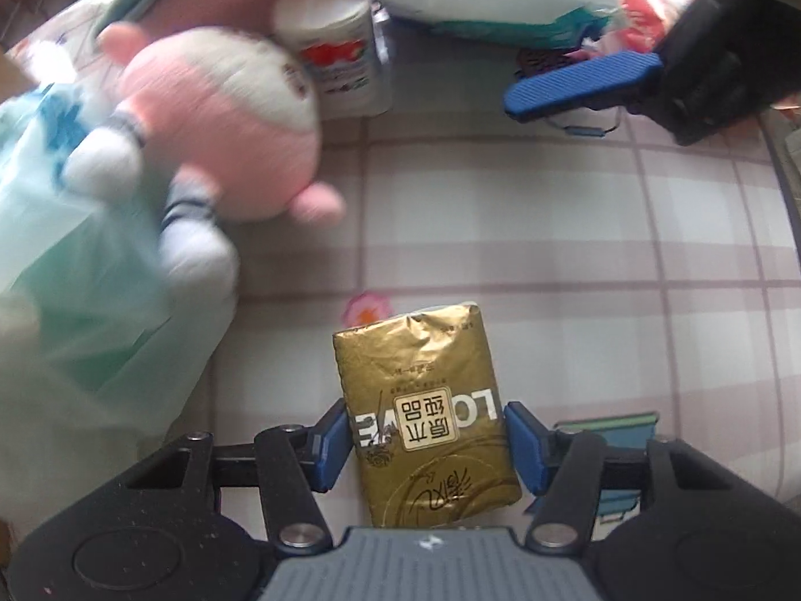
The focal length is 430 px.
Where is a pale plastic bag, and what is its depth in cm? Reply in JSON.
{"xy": [85, 360], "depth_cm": 10.5}
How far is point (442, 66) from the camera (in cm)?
21.4
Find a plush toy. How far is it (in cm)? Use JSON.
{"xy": [222, 106], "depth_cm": 12.9}
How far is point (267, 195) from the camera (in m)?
0.155
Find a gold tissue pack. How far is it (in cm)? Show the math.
Position in the image: (417, 375)
Edge pixels: (353, 435), (499, 402)
Size in the image = √((499 − 353)² + (435 − 402)²) = 150 px
Actual size ≈ 4.7 cm
Distance = focal length × actual size / size in the image = 430 × 4.7 / 150 = 13.5 cm
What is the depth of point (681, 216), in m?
0.194
